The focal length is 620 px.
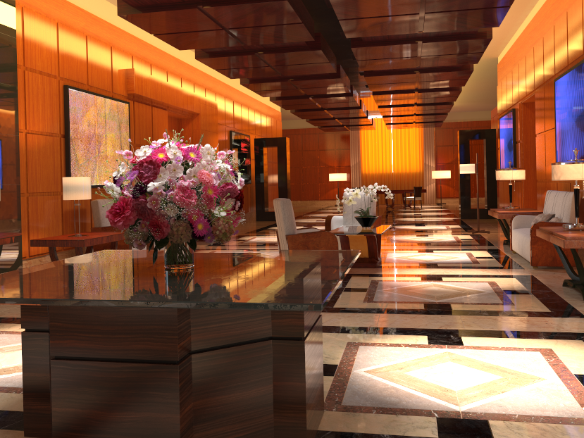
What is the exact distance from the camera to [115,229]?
338 inches

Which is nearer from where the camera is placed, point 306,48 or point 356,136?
point 306,48

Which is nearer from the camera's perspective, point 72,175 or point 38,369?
point 38,369

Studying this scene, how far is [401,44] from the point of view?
982 centimetres

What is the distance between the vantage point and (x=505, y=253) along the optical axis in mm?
9481

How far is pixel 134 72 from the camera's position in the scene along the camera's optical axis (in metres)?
10.5

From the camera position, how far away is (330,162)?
2987 centimetres

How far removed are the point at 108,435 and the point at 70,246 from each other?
205 inches

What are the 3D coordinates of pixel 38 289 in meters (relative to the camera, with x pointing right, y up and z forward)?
(-0.99, -0.27, 2.43)

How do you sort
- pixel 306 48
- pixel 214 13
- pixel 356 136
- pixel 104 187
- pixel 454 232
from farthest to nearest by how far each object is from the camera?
pixel 356 136 > pixel 454 232 > pixel 306 48 > pixel 214 13 > pixel 104 187

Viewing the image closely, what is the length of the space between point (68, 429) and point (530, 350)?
3016mm

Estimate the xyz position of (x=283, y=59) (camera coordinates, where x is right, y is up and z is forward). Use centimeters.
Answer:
(-15, 277, 1072)

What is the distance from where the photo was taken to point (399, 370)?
12.5 feet

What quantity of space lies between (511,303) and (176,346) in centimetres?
424

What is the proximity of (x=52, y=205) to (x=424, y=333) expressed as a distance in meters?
5.65

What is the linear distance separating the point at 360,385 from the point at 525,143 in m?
10.4

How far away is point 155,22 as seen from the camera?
7.99 meters

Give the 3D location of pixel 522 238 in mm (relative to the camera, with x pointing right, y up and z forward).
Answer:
(3072, -254, 8464)

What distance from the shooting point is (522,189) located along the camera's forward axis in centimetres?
1275

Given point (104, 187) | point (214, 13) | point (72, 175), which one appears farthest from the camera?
point (72, 175)

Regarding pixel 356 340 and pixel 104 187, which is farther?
pixel 356 340

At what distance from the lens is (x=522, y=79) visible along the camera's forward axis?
12.2 m

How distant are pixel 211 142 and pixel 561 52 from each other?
8.07 meters
